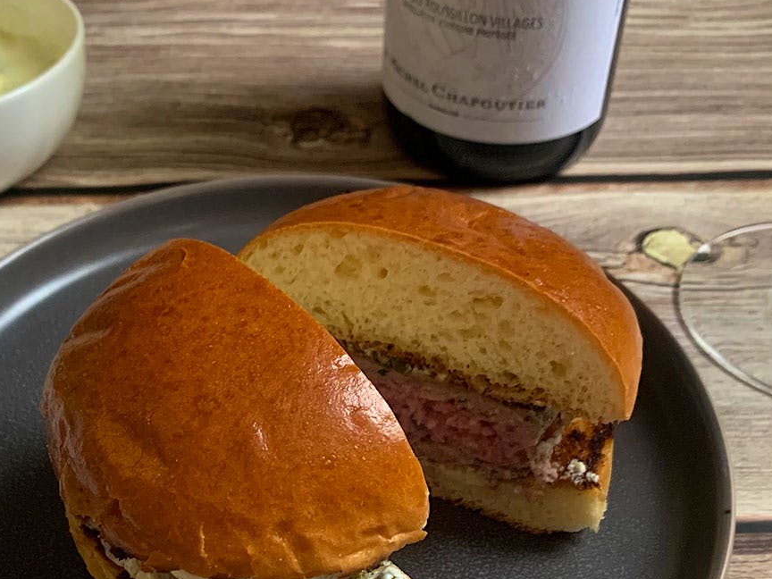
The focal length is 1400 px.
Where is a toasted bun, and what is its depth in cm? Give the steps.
Pixel: (461, 295)
Edge pixels: (272, 226), (641, 361)
Size in pixels = sqrt((641 - 272)^2 + (361 - 226)^2) = 393 px
Real size: about 10.5 cm
Distance from the camera = focal length * real size / size in pixels = 1400 * 10.5 / 393 = 37.4 cm
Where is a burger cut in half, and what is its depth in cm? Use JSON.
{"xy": [230, 473], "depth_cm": 32.2}
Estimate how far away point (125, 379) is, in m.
0.338
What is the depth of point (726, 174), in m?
0.498
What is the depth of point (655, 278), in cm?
45.7
